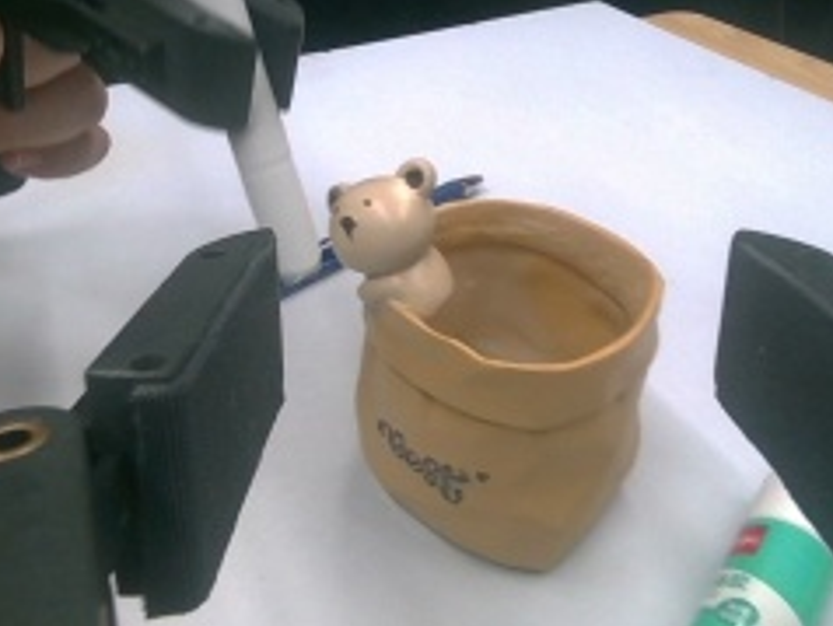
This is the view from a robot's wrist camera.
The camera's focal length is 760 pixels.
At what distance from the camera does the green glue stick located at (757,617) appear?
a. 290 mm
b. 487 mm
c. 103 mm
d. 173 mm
d. 173 mm
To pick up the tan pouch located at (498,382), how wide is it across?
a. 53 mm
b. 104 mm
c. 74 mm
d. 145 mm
c. 74 mm
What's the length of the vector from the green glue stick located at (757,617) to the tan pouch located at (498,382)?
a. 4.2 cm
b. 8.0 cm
b. 8.0 cm
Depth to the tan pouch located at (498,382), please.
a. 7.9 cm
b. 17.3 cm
b. 17.3 cm
